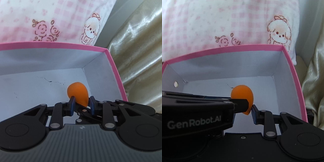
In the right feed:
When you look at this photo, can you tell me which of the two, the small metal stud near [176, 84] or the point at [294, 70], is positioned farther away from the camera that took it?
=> the small metal stud near [176, 84]
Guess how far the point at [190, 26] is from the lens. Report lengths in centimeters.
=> 21.8 centimeters
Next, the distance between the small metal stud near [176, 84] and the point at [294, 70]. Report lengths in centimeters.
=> 29.1 centimeters
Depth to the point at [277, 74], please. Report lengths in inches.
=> 8.3 inches
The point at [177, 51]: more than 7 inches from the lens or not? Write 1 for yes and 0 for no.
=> 1
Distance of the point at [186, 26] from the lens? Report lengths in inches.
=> 8.5 inches
